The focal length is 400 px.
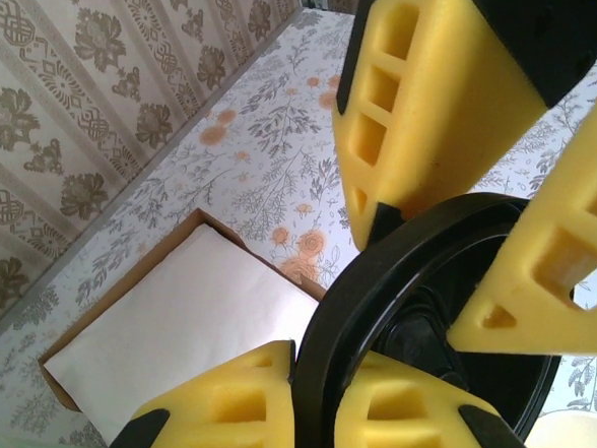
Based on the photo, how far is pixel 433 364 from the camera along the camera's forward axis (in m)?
0.11

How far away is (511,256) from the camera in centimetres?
6.3

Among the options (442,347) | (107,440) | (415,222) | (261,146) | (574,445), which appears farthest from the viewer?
(261,146)

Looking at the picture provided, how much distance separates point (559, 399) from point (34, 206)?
58.0 cm

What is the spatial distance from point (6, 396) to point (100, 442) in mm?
131

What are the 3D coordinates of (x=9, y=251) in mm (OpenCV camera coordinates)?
(-342, 32, 470)

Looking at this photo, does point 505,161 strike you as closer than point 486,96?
No

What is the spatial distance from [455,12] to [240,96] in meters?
0.58

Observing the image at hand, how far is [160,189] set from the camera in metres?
0.54

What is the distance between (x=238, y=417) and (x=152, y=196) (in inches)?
19.74

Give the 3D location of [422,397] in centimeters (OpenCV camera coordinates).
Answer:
(2.1, 3.0, 6.8)

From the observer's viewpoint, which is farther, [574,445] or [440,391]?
[574,445]

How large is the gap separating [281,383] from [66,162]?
1.693ft

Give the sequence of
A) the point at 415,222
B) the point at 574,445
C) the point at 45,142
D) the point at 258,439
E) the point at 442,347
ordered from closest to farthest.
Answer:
the point at 258,439 < the point at 415,222 < the point at 442,347 < the point at 574,445 < the point at 45,142

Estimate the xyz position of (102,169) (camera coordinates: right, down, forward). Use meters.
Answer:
(-0.265, -0.074, 0.536)

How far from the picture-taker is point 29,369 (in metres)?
0.42

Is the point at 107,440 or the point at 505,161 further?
the point at 505,161

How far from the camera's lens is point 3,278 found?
1.562ft

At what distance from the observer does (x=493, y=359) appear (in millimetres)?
118

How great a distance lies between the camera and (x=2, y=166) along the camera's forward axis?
1.415ft

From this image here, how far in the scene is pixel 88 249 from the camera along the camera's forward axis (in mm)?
502

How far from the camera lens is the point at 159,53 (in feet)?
1.80

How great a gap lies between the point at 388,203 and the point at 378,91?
2.6cm
